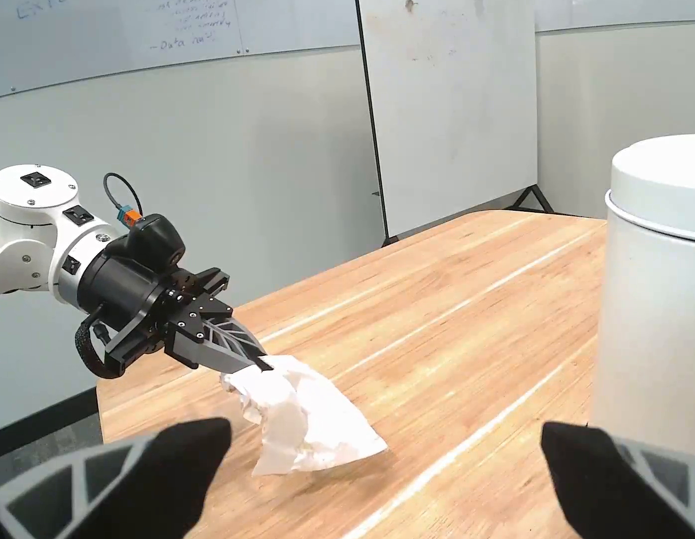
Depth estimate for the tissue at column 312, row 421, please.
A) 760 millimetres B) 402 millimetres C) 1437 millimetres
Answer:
B) 402 millimetres
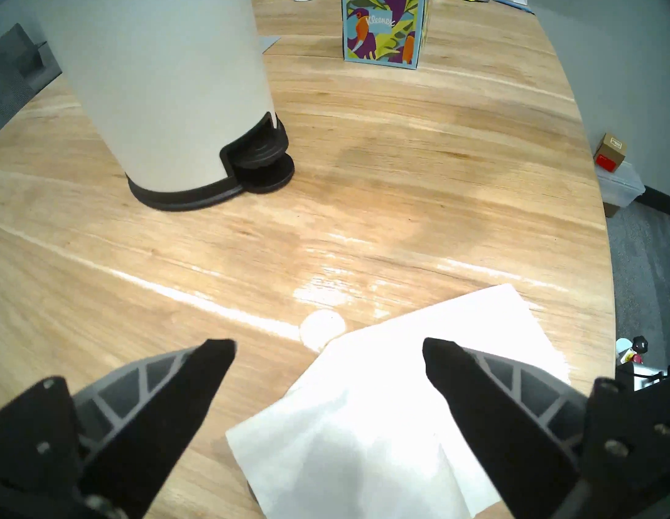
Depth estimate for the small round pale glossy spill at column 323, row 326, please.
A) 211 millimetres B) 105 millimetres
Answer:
A) 211 millimetres
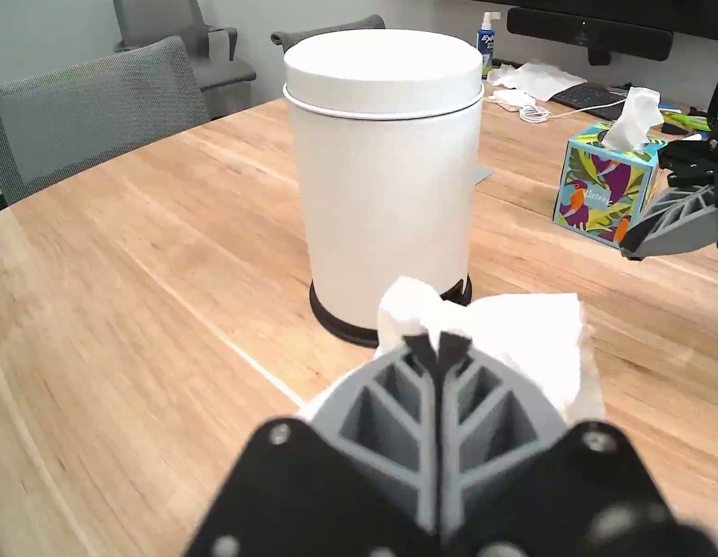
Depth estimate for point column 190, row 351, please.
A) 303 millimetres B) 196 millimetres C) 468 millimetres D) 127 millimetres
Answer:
C) 468 millimetres
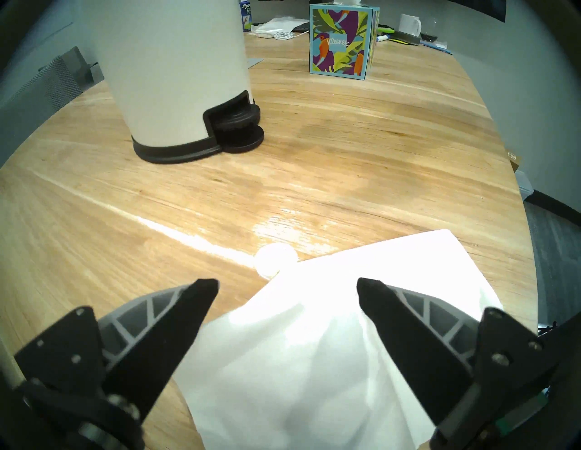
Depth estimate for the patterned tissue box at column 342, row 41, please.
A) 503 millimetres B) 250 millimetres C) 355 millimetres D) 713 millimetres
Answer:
C) 355 millimetres
